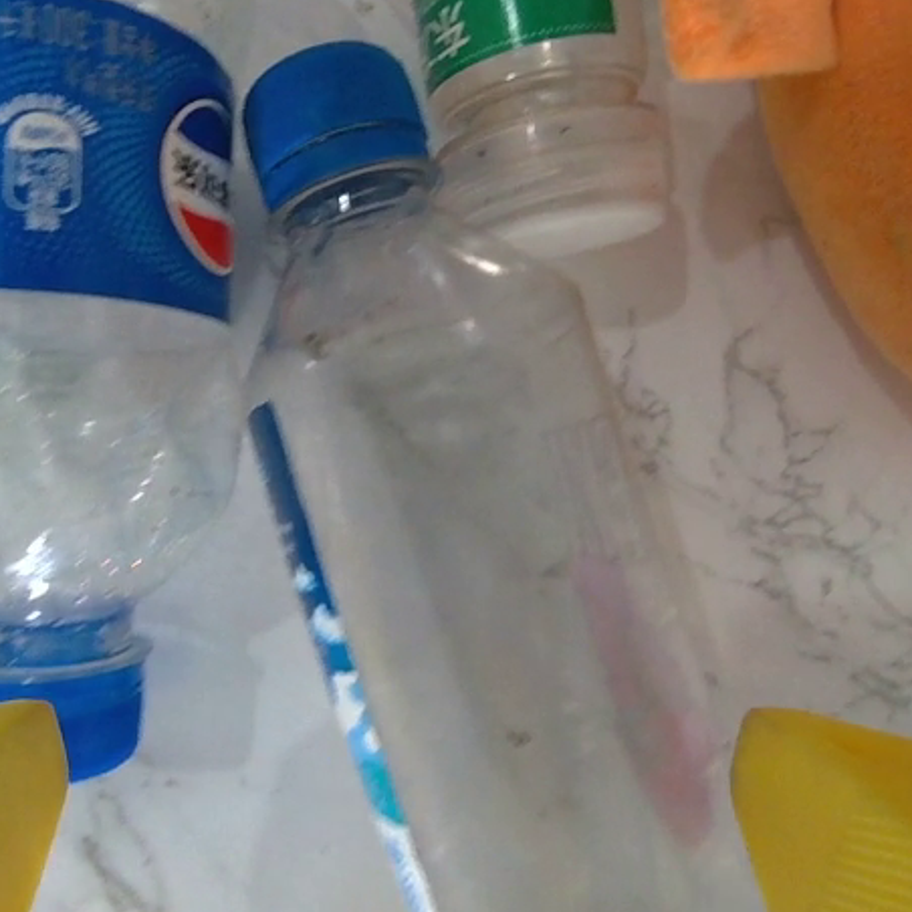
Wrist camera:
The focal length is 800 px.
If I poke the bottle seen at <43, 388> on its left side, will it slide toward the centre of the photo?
yes
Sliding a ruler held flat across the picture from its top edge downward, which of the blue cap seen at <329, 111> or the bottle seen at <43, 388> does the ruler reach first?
the blue cap
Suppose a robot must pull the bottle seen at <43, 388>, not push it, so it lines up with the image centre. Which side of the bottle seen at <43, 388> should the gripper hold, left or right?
right
